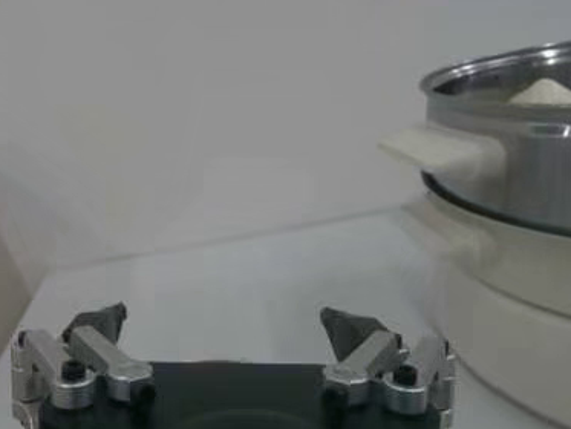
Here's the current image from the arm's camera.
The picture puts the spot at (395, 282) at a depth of 0.558 metres.
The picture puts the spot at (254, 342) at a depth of 0.490 metres.
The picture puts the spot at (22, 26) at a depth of 0.549 metres.
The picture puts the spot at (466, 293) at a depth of 0.401 metres.
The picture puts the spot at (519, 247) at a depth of 0.337 metres.
